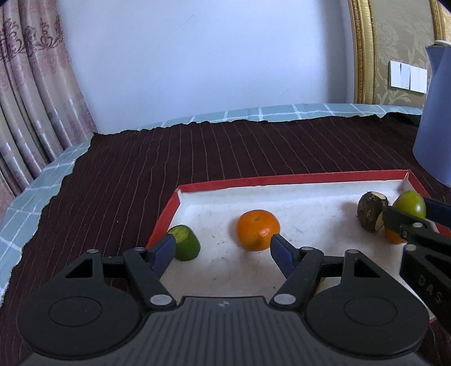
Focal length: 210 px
Does the width of the round orange mandarin fall short of 1.9 centimeters?

no

Camera-relative depth: does the round orange mandarin move closer or farther to get to the dark maroon striped cloth seen at (174, 158)?

farther

If the round orange mandarin stays put, which way does the dark maroon striped cloth seen at (174, 158) go to reach it, right or left?

right

